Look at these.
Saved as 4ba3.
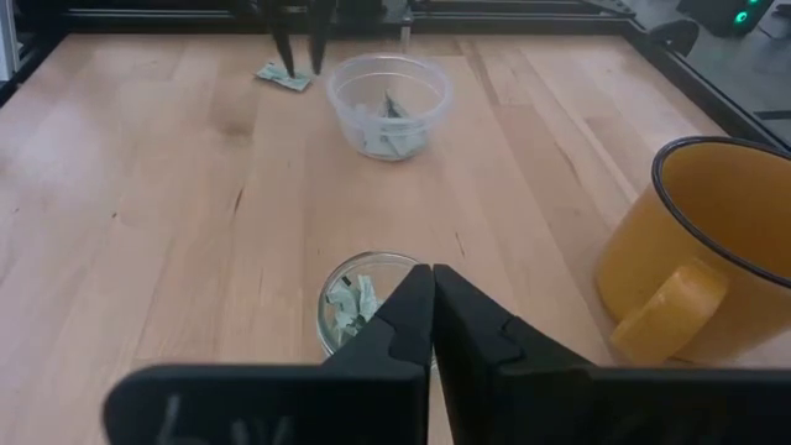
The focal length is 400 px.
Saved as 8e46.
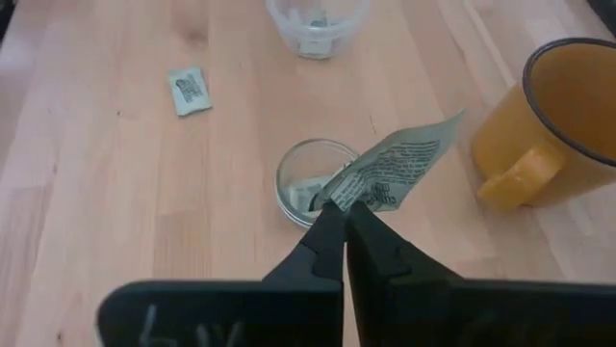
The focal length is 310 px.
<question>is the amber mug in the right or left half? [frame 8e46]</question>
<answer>right</answer>
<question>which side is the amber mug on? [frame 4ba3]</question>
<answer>right</answer>
